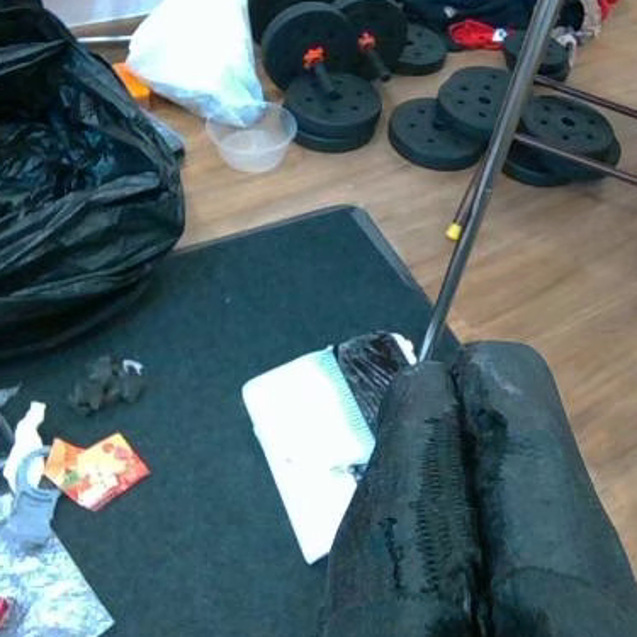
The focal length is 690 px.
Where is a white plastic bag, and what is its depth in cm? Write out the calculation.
Pixel: (191, 50)
Edges: (132, 68), (252, 46)
Span in the image = sqrt((252 - 132)^2 + (68 - 46)^2) = 122 px
True span: about 24.0 cm
Depth = focal length * true span / span in the image = 690 * 24.0 / 122 = 135.7 cm
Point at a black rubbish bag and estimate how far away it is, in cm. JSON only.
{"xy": [43, 114], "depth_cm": 108.5}
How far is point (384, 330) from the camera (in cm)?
111.4
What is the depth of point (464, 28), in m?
1.76
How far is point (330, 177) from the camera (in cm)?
135.4
